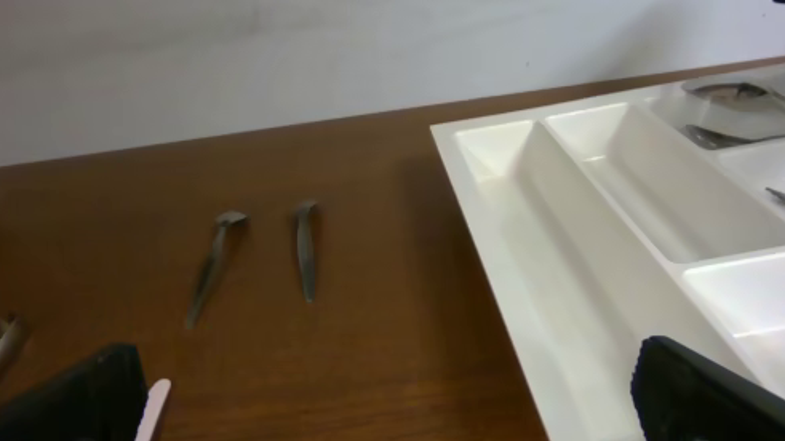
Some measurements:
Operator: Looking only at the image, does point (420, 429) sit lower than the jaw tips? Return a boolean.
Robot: True.
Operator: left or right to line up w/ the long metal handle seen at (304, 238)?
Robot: Left, as far as I can tell.
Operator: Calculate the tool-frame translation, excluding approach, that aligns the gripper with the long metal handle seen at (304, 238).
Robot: It's 2.8 inches left and 6.1 inches down.
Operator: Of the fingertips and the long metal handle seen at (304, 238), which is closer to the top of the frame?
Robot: The long metal handle seen at (304, 238) is nearer the top of the frame than the fingertips.
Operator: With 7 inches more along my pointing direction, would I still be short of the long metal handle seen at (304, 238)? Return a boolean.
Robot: True
